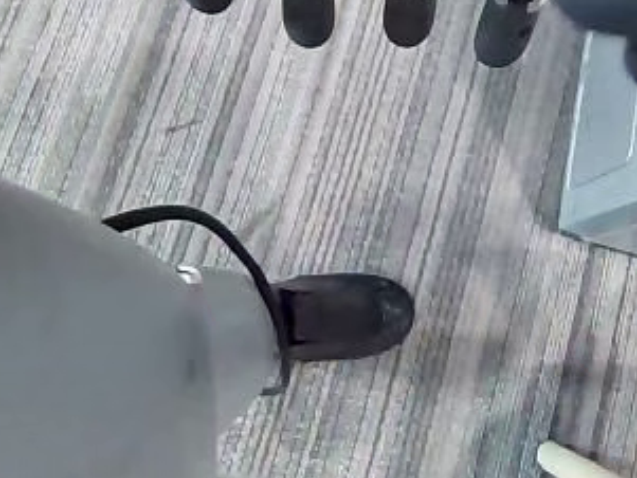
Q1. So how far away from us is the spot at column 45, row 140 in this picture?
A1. 56.6 centimeters

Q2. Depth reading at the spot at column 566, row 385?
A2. 52.7 centimeters

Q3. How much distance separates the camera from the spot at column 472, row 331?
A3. 53.5 centimeters

